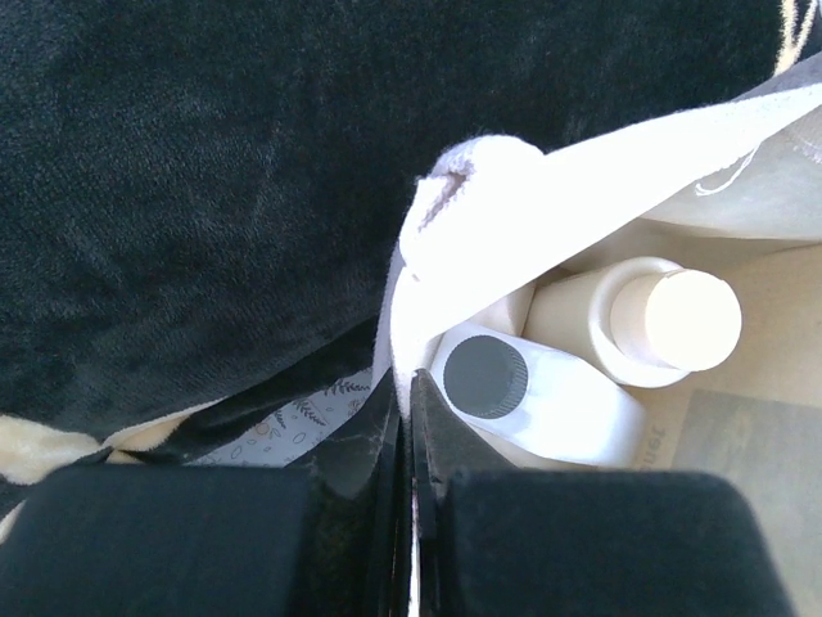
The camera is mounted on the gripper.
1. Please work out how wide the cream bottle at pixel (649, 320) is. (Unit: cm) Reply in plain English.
Edge to edge, the cream bottle at pixel (649, 320) spans 6.7 cm.
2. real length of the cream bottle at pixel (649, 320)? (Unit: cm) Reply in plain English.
Measured end to end, the cream bottle at pixel (649, 320) is approximately 10.8 cm.
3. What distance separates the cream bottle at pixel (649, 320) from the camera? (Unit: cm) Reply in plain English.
The distance between the lens and the cream bottle at pixel (649, 320) is 22.3 cm.
